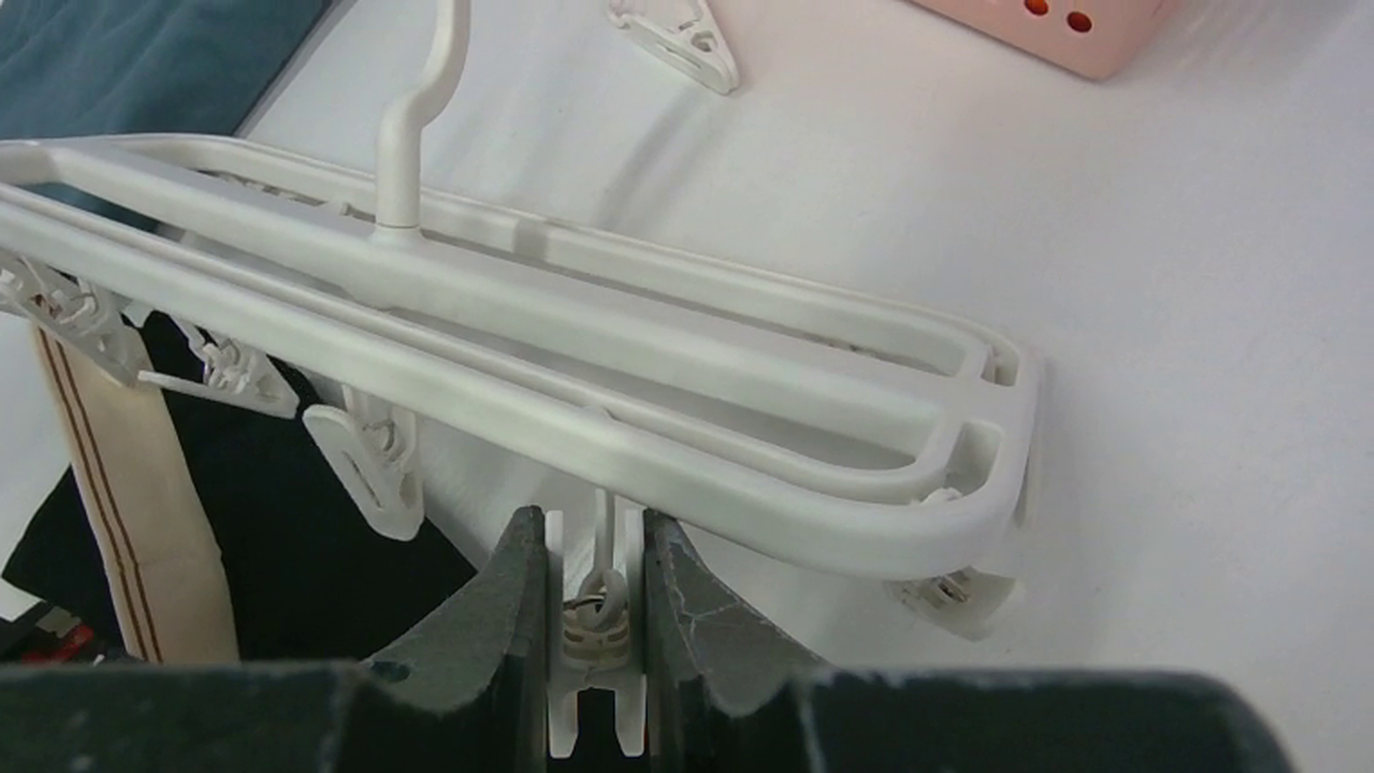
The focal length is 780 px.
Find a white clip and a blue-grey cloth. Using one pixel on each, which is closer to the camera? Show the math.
White clip: at (365, 435), depth ≈ 18.9 cm
Blue-grey cloth: at (74, 67), depth ≈ 37.2 cm
Comparison: 18.9 < 37.2
Closer to the camera: white clip
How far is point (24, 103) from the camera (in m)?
0.376
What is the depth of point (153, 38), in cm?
35.4
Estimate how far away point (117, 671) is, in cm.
3.5
